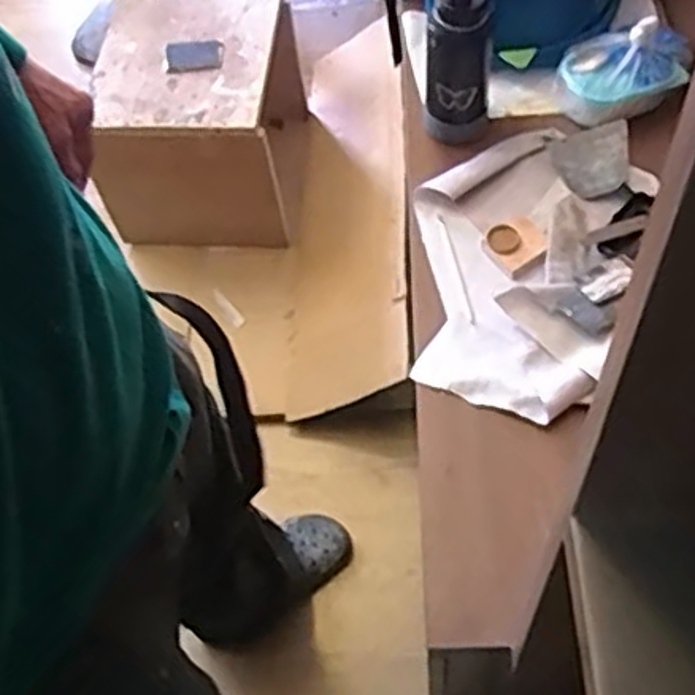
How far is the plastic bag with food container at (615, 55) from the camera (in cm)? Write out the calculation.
Endpoints: (562, 85), (686, 43)
Real size ~ 18.7 cm
Apparent size = sqrt((686 - 562)**2 + (85 - 43)**2) = 131 px
Focal length ~ 900 px
Depth = focal length * real size / apparent size = 900 * 18.7 / 131 = 128.5 cm
